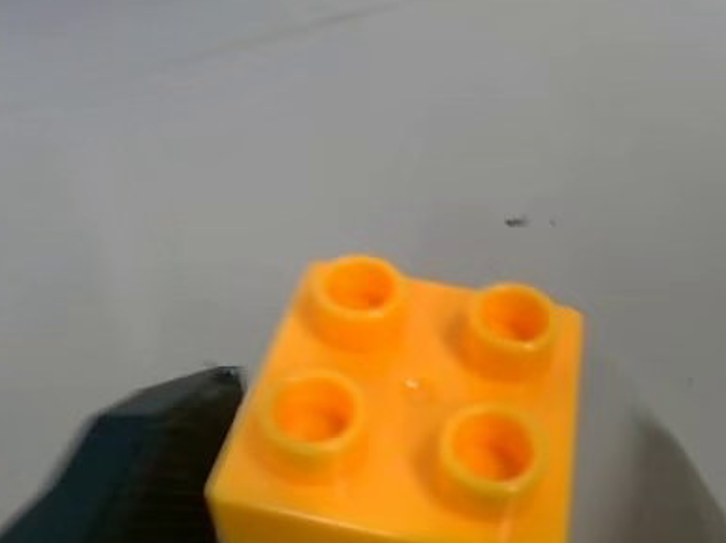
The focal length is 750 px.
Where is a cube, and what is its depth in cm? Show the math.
Location: (401, 481)
Endpoints: (232, 430), (569, 508)
Size in pixels = sqrt((569 - 232)^2 + (508 - 430)^2) = 346 px
True size: about 3.4 cm
Distance from the camera = focal length * true size / size in pixels = 750 * 3.4 / 346 = 7.4 cm
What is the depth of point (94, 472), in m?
0.071
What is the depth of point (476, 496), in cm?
6.9
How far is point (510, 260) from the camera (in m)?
0.142
